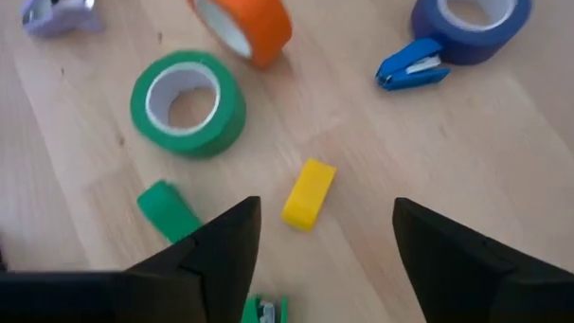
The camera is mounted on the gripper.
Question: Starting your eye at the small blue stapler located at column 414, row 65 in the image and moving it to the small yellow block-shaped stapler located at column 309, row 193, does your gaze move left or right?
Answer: Left.

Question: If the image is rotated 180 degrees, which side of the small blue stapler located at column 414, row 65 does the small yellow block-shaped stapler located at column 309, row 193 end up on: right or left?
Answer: Right.

